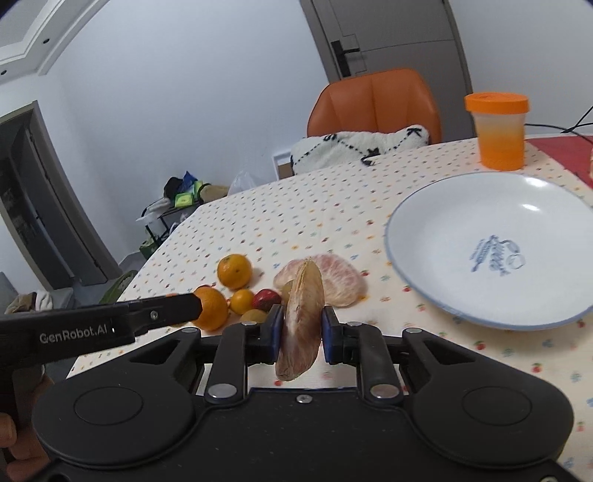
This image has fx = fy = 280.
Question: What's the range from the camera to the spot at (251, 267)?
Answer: 0.294 m

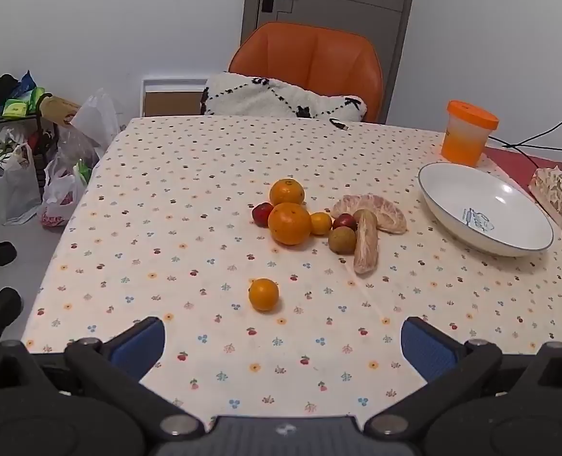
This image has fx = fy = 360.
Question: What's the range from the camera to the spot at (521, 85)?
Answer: 1.003 m

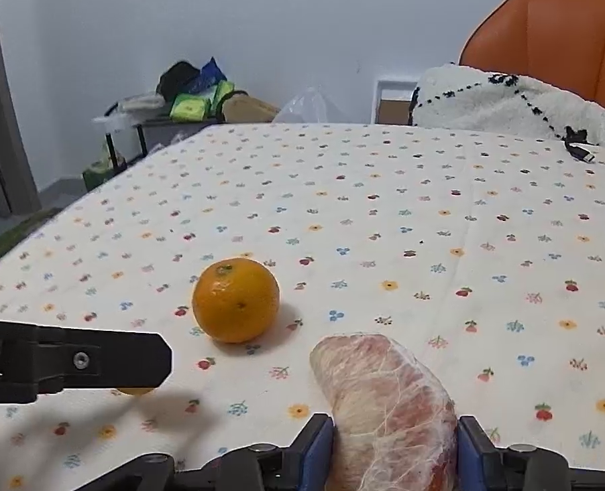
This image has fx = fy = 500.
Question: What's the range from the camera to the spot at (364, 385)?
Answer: 0.147 m

